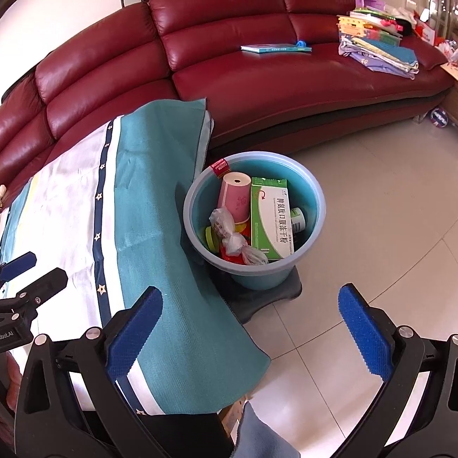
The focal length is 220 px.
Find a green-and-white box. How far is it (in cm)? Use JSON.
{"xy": [272, 231], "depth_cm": 36.6}
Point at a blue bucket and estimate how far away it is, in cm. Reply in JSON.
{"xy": [305, 193], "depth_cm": 38.9}
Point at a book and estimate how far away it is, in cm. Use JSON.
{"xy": [254, 48], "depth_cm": 71.4}
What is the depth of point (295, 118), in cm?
65.2
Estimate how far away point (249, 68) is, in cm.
64.6
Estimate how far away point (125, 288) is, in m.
0.239
